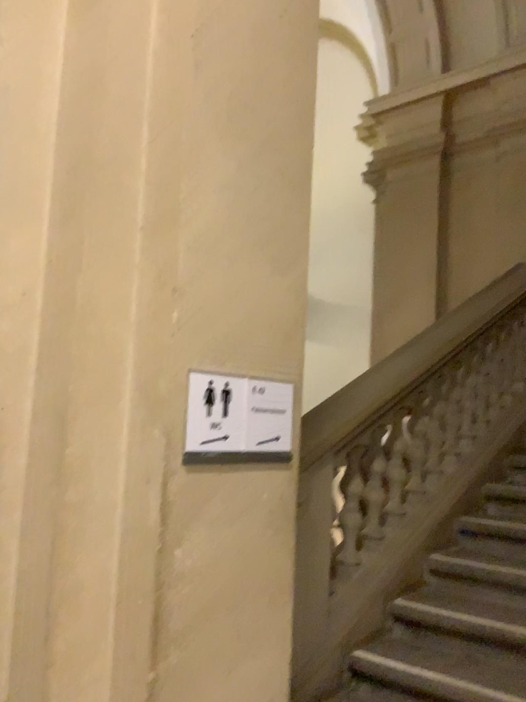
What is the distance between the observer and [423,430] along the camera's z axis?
3700mm

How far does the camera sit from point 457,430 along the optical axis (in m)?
4.01

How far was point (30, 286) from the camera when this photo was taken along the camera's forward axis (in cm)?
178

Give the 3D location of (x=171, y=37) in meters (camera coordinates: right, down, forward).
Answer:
(-0.25, -0.86, 1.84)

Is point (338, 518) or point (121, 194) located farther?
point (338, 518)

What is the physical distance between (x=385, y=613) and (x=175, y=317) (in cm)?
196

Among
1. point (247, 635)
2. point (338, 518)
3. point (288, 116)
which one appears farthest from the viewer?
point (338, 518)

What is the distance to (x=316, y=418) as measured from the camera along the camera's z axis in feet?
9.82

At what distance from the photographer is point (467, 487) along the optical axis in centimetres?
371

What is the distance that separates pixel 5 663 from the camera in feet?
5.53

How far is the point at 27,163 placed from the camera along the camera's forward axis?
1.78 metres

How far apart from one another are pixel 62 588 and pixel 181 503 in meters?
0.34

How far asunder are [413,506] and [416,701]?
105 centimetres

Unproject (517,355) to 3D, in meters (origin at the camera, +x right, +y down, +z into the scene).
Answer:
(1.75, 0.03, 4.61)

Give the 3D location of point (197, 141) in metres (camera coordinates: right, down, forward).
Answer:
(-0.18, -0.56, 1.80)

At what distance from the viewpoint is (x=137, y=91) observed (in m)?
1.85

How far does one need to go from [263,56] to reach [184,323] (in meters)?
0.88

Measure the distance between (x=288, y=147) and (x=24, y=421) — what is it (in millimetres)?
1117

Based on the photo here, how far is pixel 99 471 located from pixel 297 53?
1.42m

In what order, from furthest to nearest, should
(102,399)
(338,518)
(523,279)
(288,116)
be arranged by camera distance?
(523,279), (338,518), (288,116), (102,399)

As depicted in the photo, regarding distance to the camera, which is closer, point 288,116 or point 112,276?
point 112,276

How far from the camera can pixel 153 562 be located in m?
1.66

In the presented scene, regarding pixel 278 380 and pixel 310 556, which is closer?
pixel 278 380
